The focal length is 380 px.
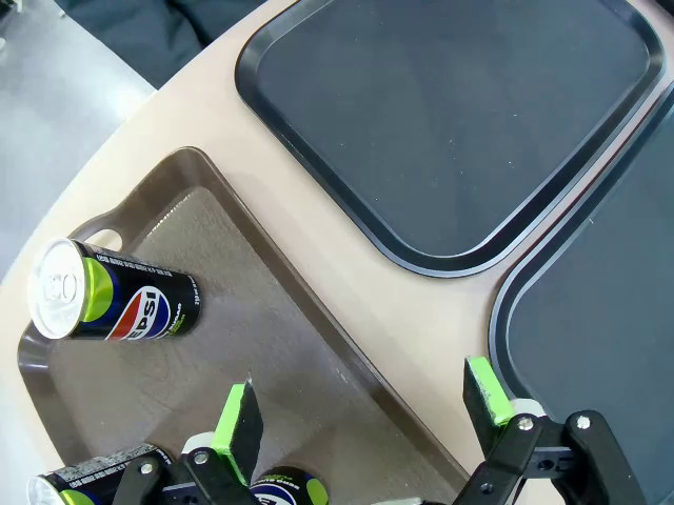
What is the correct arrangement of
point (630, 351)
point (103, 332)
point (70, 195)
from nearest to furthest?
point (103, 332) → point (630, 351) → point (70, 195)

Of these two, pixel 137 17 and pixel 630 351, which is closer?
pixel 630 351

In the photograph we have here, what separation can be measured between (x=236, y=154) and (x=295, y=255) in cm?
9.2

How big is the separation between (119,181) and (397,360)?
0.272 m

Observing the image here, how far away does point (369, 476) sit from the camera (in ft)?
0.740

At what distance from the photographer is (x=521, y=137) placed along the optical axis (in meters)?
0.236

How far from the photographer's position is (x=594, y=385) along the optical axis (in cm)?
20.7

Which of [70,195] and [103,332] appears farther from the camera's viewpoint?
[70,195]

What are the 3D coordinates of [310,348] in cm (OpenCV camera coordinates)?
(-1.7, 5.9, 24.4)

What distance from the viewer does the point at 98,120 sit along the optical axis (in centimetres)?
110.2

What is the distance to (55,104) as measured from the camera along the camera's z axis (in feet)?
3.824

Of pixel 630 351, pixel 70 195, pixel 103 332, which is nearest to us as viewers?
pixel 103 332

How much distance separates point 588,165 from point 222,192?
267 millimetres

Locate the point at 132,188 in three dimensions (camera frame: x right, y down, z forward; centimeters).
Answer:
(-17.4, -5.9, 29.0)

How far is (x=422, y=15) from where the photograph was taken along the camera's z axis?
10.26 inches

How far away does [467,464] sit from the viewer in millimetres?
217

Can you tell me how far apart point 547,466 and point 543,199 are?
0.195 m

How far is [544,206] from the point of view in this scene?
228 mm

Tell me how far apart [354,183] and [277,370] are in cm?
13.6

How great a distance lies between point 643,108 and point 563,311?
0.611 ft

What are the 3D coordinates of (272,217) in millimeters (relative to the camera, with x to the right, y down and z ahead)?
(-45, -28, 263)

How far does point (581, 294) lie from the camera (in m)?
0.217

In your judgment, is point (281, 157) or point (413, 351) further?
point (281, 157)
